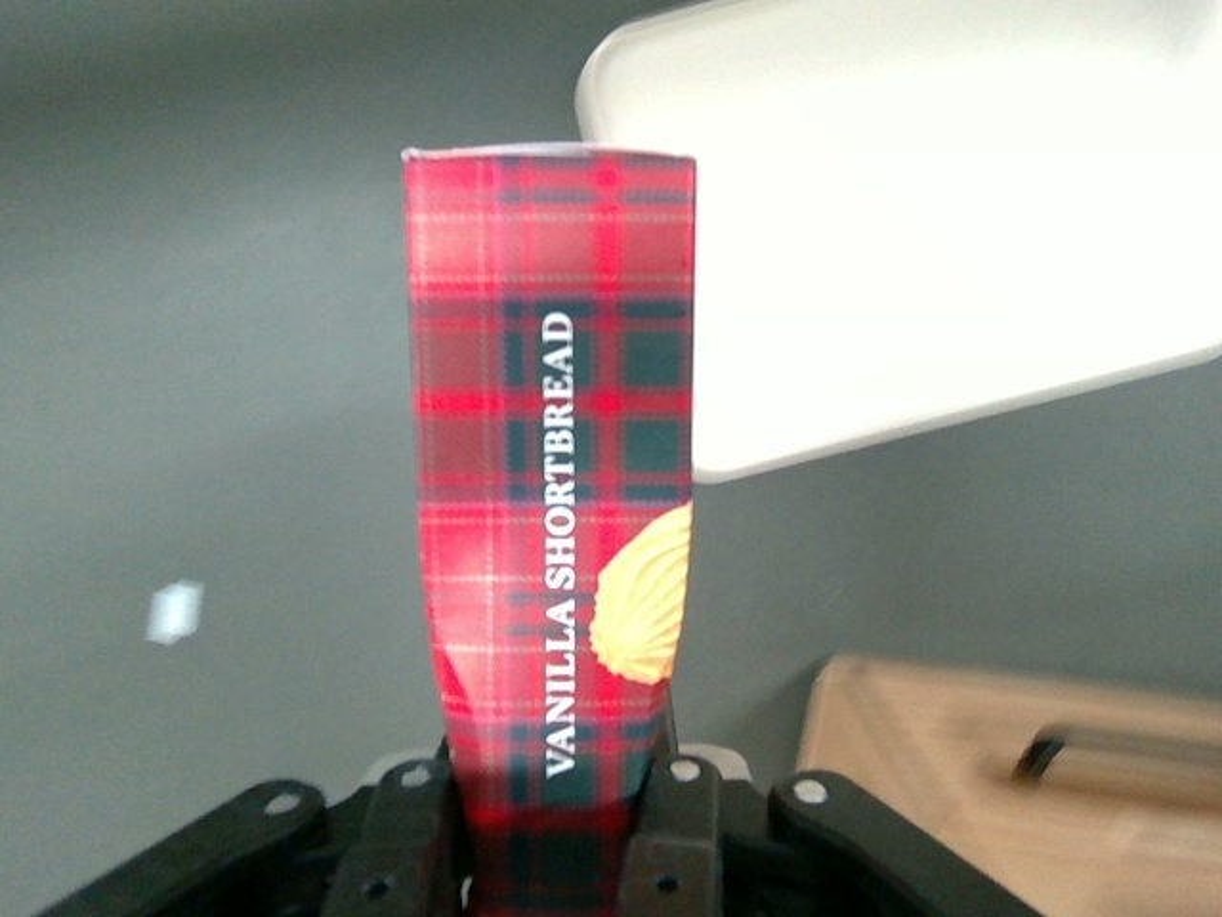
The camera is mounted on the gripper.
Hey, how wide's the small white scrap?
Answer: 3.4 centimetres
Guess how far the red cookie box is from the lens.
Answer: 10.4 centimetres
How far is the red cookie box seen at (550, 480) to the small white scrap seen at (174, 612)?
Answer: 49.9 centimetres
